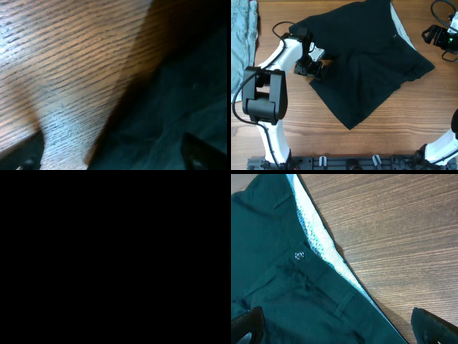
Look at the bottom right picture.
is the small button seen at 299,255 left of the jaws
Answer: yes
Tell me the distance from the viewpoint to the small button seen at 299,255.
Answer: 28.0 cm
